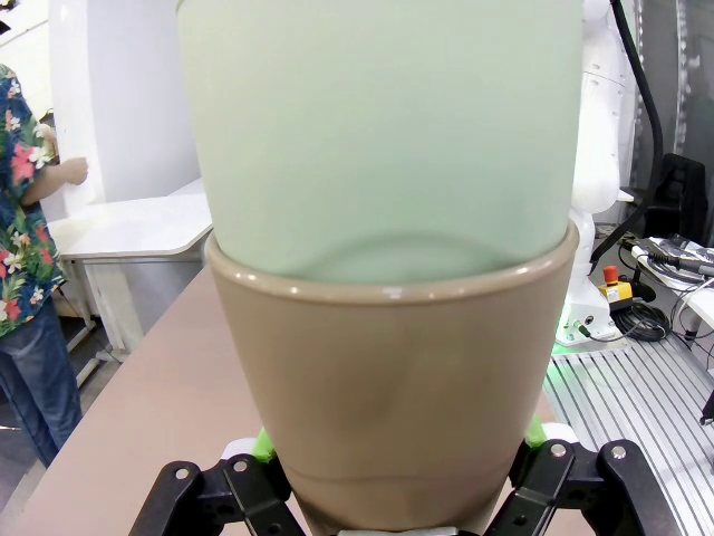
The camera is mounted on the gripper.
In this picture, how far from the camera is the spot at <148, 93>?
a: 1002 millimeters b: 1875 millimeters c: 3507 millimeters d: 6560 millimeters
b
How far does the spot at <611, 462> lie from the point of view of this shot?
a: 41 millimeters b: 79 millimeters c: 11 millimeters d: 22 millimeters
b
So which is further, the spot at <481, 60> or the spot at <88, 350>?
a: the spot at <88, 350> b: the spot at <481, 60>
a
